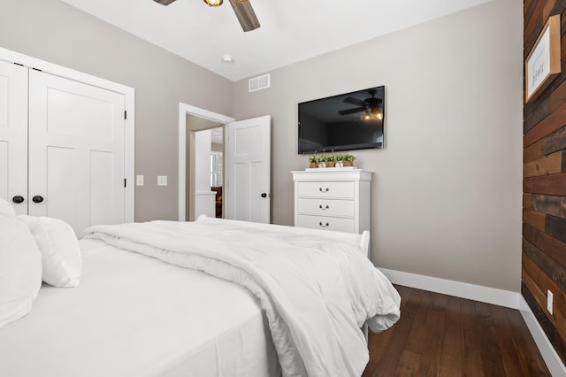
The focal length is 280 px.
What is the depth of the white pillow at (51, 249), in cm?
94.1
